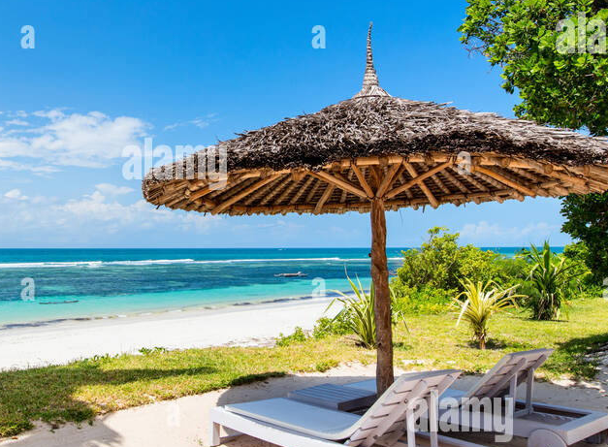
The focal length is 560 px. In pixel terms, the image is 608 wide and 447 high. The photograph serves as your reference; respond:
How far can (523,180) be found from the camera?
20.8 feet

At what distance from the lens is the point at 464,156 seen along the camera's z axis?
462 cm

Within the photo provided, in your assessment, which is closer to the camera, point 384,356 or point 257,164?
point 257,164

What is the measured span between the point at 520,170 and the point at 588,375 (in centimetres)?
402

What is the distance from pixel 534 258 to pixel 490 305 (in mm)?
4838

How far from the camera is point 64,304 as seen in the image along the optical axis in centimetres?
2477

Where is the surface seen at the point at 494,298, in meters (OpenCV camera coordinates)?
(3.47, 1.43, 11.98)

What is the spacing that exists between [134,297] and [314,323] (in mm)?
15251

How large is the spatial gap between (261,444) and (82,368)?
4.08 m

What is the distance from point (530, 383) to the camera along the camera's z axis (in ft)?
18.5

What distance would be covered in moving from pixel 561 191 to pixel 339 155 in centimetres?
320

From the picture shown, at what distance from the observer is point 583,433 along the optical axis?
17.6 feet

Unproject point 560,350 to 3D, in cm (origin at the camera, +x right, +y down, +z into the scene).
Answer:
(403, 209, 1051)

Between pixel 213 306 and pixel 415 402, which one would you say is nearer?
pixel 415 402

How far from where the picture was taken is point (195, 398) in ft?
22.1

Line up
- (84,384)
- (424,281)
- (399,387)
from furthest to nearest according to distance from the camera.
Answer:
(424,281) > (84,384) > (399,387)

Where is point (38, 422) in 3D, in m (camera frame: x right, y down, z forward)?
(-2.67, 2.02, 5.20)

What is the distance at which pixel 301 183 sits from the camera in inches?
274

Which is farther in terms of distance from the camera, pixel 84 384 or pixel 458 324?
pixel 458 324

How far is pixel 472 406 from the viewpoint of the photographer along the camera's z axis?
5.28 m

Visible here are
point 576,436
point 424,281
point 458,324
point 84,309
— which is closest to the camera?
point 576,436

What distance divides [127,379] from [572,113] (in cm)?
663

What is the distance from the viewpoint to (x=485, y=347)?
36.4ft
